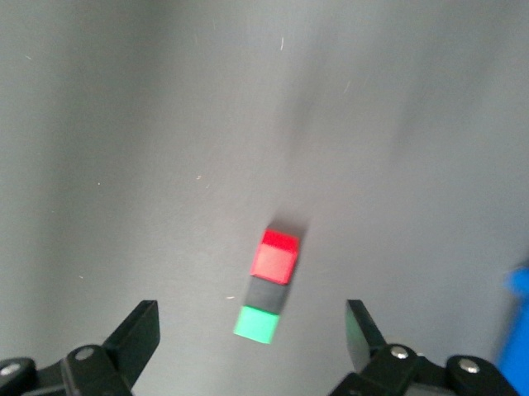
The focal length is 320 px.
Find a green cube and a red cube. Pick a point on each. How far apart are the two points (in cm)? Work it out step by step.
Green cube: at (256, 325), depth ~ 32.9 cm
Red cube: at (276, 255), depth ~ 30.2 cm
Offset in the image plane ~ 8.0 cm
Depth offset = 32.9 - 30.2 = 2.7 cm
Distance = sqrt(offset in the image plane**2 + depth offset**2) = sqrt(8.0**2 + 2.7**2) = 8.4 cm
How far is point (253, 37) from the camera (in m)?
0.29
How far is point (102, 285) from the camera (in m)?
0.35
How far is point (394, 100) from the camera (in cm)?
29.3
